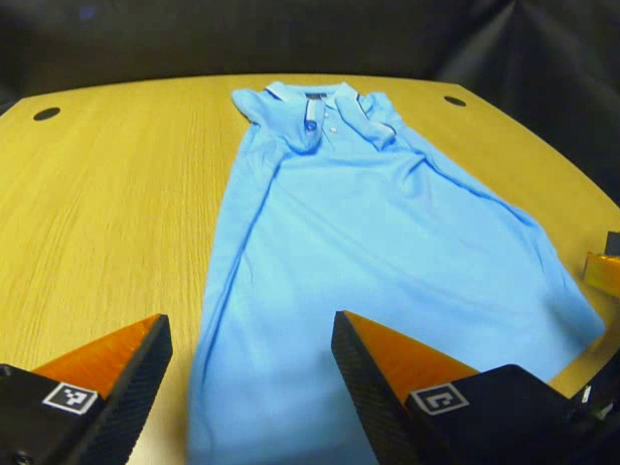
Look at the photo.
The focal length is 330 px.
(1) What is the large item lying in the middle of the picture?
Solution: It is a short-sleeved polo shirt with a collar.
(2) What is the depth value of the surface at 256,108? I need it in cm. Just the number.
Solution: 41.2
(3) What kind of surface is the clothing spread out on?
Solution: It is spread out on a table with a light wood-look top.
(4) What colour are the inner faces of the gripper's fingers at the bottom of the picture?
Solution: Orange
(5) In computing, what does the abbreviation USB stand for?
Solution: Universal Serial Bus
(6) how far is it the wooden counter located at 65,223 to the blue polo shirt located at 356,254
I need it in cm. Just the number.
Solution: 26.6
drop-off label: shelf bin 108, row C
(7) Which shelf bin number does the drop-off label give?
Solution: The label gives shelf bin 108.
